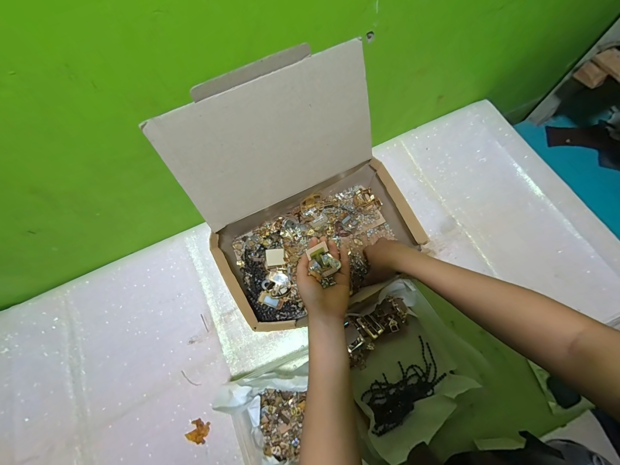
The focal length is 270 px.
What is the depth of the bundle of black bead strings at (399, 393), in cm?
45.1
